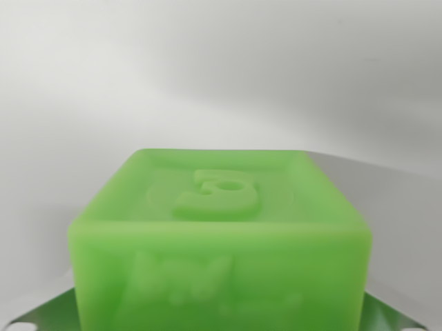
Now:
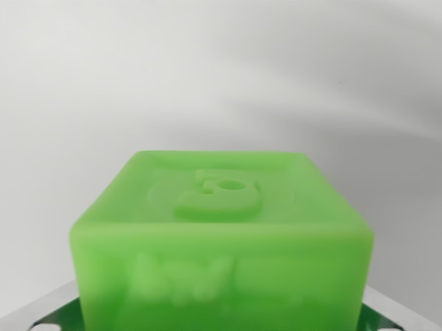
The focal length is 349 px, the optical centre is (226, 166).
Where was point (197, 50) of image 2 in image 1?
out of view
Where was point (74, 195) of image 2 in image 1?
out of view
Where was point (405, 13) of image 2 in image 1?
out of view
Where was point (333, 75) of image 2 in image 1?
out of view
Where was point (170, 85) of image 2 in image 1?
out of view
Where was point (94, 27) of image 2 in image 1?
out of view
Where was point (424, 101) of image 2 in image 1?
out of view
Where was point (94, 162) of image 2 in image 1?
out of view
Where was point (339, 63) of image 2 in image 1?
out of view
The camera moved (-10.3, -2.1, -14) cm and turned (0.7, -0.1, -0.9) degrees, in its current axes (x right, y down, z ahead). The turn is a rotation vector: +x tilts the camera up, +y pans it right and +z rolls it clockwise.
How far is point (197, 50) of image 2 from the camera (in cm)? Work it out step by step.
Match in image 1: out of view, so can't triangulate
Estimated depth ≈ 22.1 cm
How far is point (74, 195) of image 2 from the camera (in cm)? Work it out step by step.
Match in image 1: out of view, so can't triangulate
Estimated depth ≈ 24.9 cm
